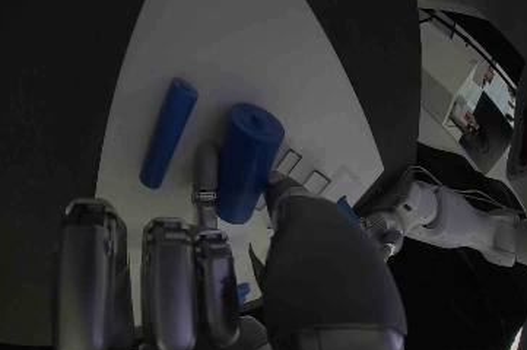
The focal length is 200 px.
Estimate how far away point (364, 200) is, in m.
0.366
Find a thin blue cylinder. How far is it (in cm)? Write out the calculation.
Position in the image: (167, 131)
Endpoints: (146, 187), (186, 83)
Apparent size = √((186 - 146)² + (187 - 83)²) = 111 px
Physical size ≈ 5.0 cm
Distance from the camera = focal length × physical size / apparent size = 200 × 5.0 / 111 = 9.0 cm
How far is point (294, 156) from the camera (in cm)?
15.2
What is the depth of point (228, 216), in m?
0.129
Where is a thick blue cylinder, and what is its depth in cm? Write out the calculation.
Position in the image: (244, 158)
Endpoints: (220, 157), (268, 173)
Apparent size = √((268 - 220)² + (173 - 157)²) = 51 px
Physical size ≈ 2.9 cm
Distance from the camera = focal length × physical size / apparent size = 200 × 2.9 / 51 = 11.4 cm
